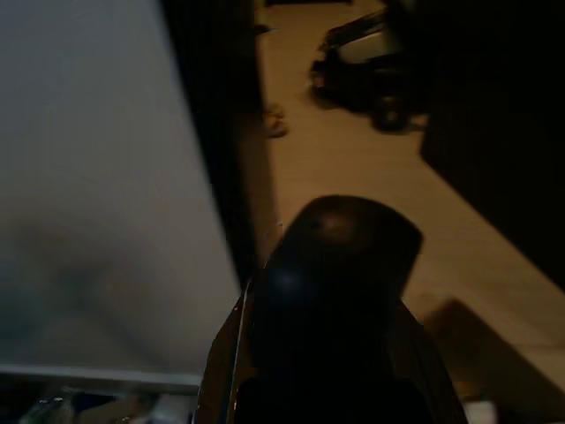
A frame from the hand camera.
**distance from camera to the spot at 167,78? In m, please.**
~0.228 m

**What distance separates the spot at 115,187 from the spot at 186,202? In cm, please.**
~6.1 cm

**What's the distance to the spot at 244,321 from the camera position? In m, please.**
~0.078 m

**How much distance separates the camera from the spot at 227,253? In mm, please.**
~362 mm

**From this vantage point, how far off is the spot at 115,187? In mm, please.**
~304 mm

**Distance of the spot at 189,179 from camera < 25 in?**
yes

